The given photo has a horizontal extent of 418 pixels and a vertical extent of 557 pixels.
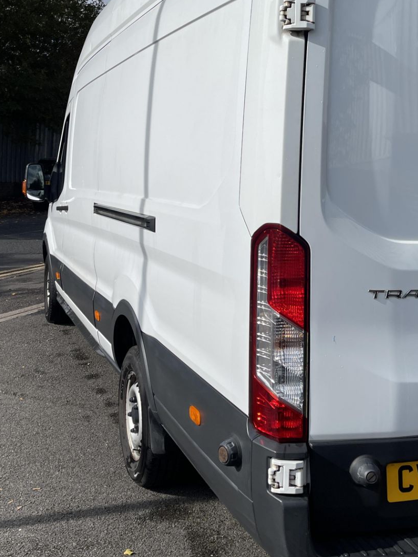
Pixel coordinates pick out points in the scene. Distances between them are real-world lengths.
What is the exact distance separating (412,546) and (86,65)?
472 centimetres

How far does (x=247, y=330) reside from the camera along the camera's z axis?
8.45 feet

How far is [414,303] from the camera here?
2.49 meters

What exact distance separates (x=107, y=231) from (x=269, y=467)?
256 centimetres

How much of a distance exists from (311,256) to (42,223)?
1617 cm

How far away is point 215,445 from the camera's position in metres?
2.89

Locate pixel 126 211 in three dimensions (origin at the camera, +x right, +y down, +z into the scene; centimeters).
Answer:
(-44, -36, 425)

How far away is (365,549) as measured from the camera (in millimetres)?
2519

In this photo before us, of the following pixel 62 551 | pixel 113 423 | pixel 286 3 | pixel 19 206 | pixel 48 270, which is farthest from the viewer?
pixel 19 206

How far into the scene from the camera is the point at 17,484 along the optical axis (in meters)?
4.32

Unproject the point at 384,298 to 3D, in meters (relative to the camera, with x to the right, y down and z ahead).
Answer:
(0.55, 0.06, 2.47)

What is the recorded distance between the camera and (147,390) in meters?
3.87

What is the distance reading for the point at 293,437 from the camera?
249cm

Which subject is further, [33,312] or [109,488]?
[33,312]

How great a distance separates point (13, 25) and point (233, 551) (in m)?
21.4

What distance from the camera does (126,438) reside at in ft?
14.5

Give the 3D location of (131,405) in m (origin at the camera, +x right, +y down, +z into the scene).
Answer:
(-0.41, 0.68, 4.39)

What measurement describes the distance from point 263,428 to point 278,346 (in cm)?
27

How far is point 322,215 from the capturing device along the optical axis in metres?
2.42

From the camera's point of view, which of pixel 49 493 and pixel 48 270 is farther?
pixel 48 270

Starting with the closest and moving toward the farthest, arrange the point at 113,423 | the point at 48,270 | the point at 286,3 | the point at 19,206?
1. the point at 286,3
2. the point at 113,423
3. the point at 48,270
4. the point at 19,206

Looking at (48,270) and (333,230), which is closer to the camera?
(333,230)

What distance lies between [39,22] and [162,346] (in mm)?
21405
